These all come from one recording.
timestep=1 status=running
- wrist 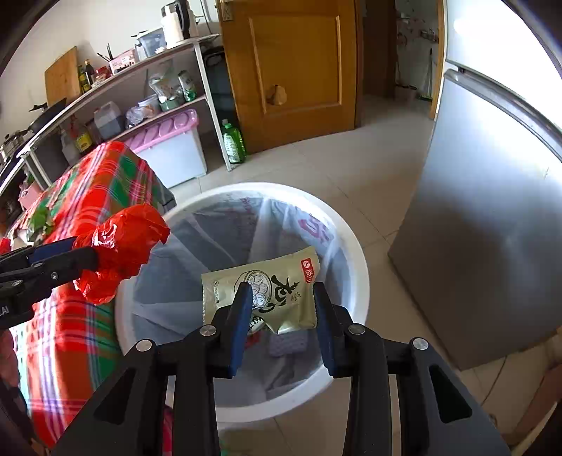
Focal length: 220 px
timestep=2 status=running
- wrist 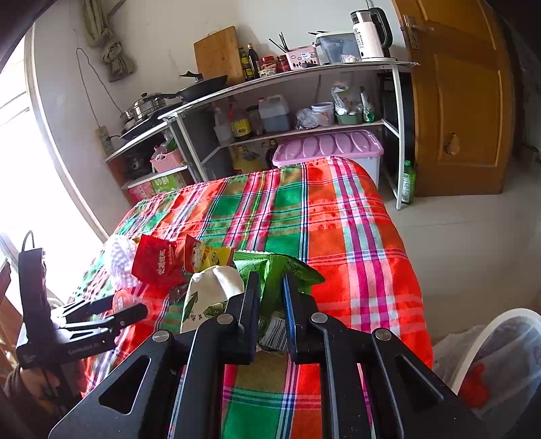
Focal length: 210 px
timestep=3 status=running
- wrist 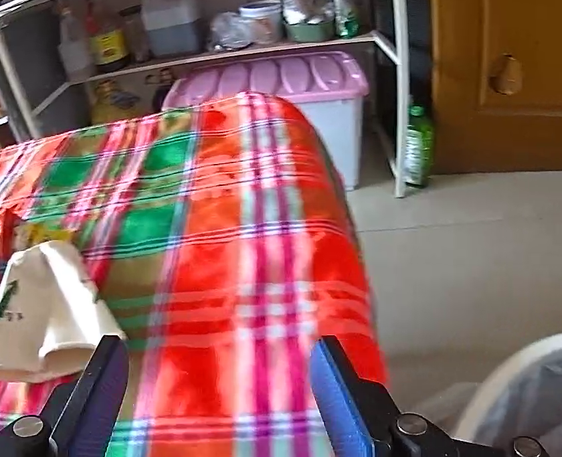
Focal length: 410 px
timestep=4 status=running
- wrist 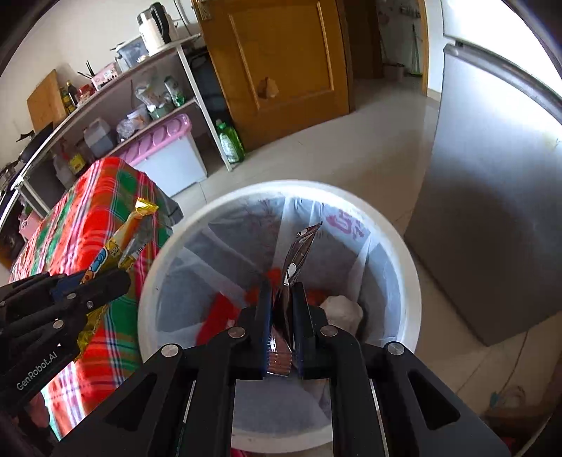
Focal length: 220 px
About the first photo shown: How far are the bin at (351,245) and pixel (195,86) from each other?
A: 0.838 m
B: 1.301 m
B
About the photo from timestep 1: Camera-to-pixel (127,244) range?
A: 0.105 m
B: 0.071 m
A
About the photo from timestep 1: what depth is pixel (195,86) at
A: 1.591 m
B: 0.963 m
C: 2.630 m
B
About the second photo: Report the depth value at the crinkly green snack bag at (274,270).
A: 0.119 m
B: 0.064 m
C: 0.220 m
A
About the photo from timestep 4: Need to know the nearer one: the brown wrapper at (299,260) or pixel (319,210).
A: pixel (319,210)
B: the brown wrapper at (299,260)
B
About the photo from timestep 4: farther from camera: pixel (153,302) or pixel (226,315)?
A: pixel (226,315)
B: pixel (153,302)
A
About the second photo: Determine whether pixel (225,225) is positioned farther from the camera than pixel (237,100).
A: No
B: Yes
A
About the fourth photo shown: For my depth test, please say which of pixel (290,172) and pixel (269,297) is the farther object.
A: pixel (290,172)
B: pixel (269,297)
A
